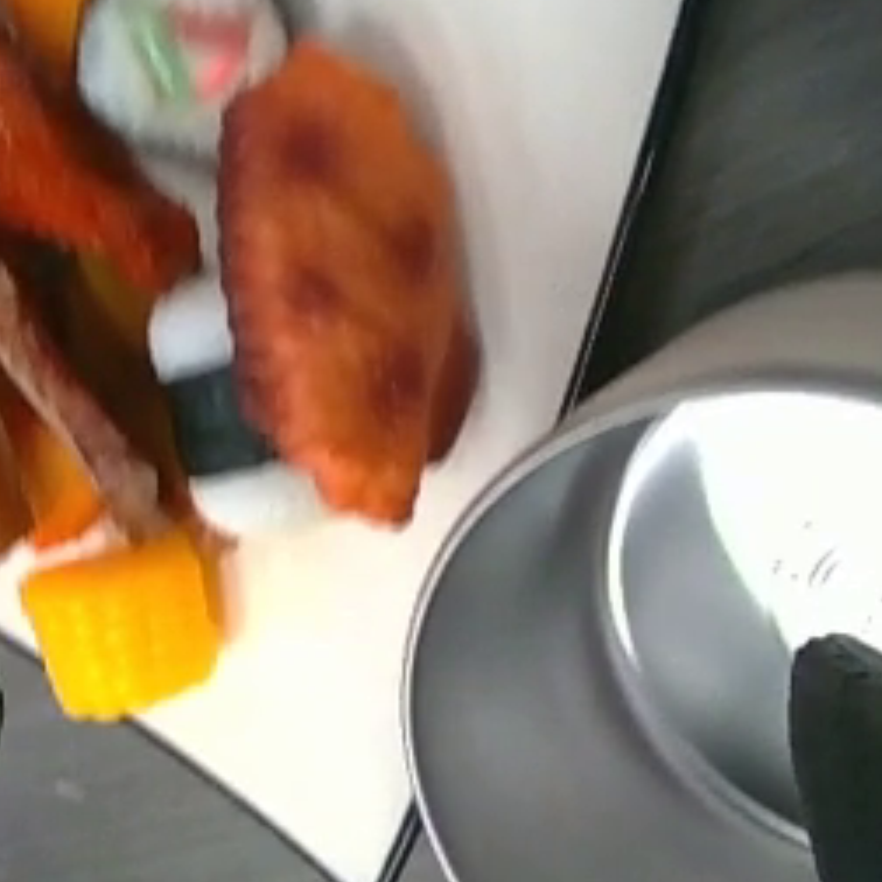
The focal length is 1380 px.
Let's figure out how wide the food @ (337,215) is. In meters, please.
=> 0.038
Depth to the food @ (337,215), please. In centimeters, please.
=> 20.9
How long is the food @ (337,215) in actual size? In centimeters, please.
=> 7.5
